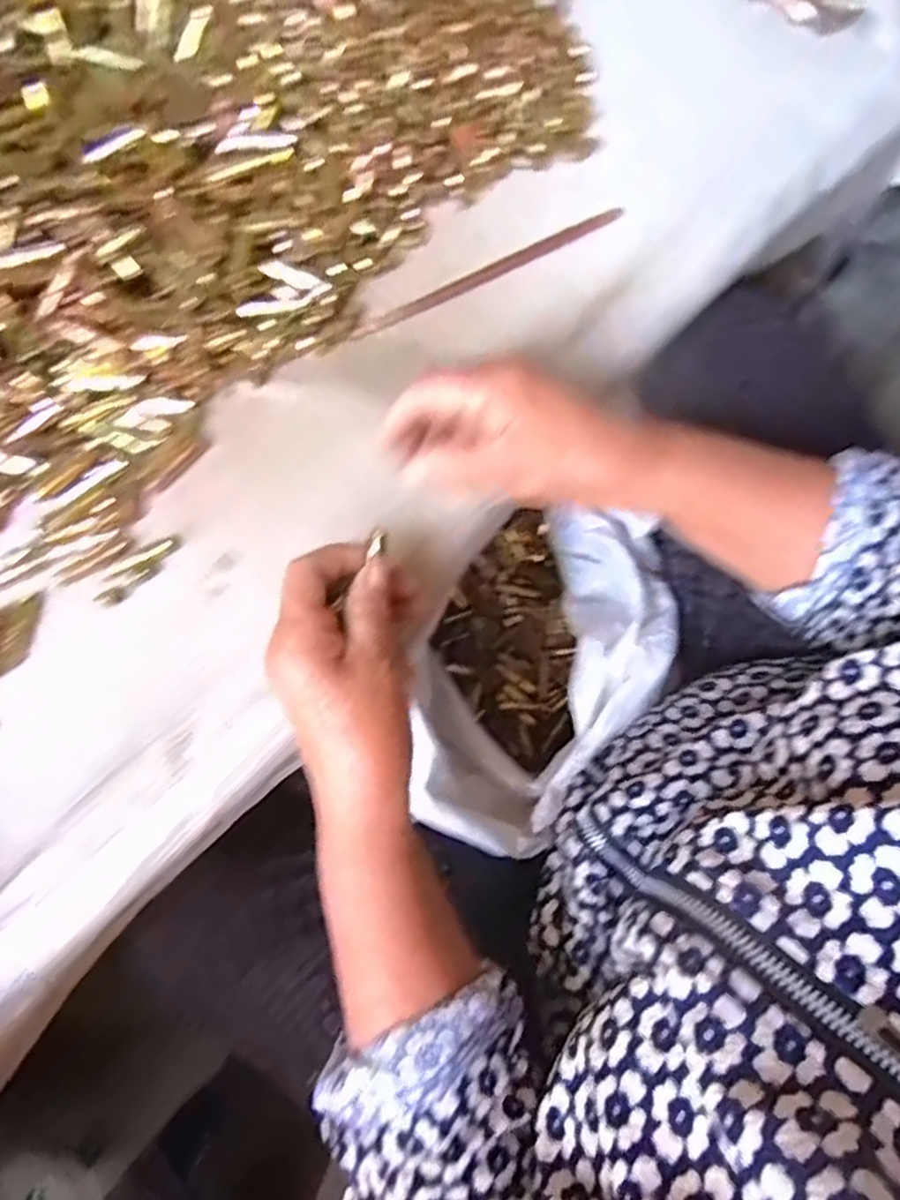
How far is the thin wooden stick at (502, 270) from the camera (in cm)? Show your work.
Opposite edges: (348, 339), (623, 211)
Real span: about 18.5 cm
Span in pixels = sqrt((623 - 348)^2 + (339 - 211)^2) = 303 px
Focal length: about 680 px
Distance from the camera = focal length * real span / span in pixels = 680 * 18.5 / 303 = 41.5 cm
